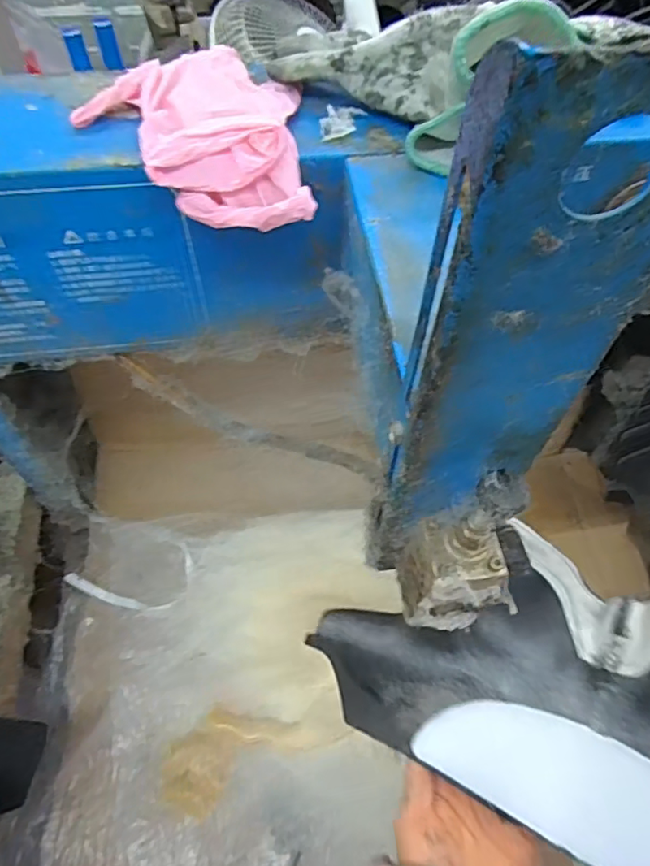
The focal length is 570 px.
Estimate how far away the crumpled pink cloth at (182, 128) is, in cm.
32.5
